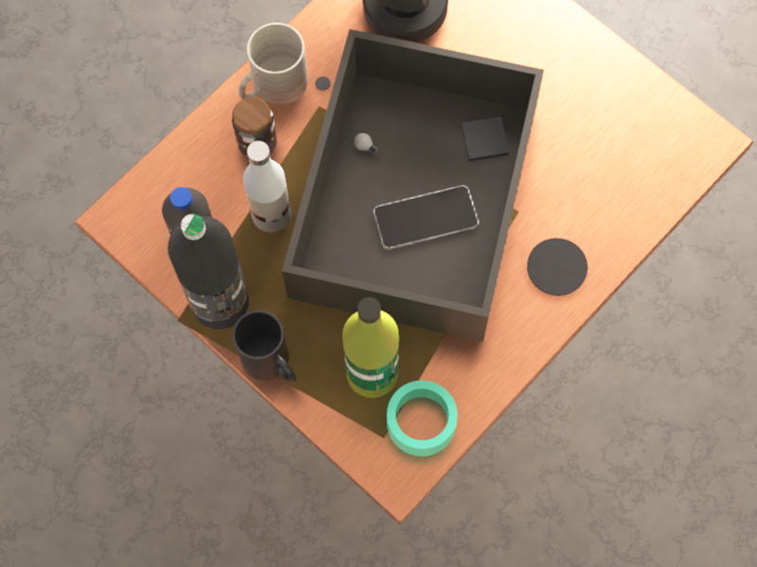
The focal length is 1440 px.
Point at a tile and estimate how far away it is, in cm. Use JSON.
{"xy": [484, 138], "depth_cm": 223.4}
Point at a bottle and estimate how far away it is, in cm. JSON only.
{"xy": [266, 190], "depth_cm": 205.8}
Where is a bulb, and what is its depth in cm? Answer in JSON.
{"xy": [364, 144], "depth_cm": 221.7}
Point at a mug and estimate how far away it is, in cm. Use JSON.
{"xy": [262, 341], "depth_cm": 213.6}
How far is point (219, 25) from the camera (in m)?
3.056
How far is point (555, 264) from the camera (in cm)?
217.4
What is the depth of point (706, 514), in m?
2.702
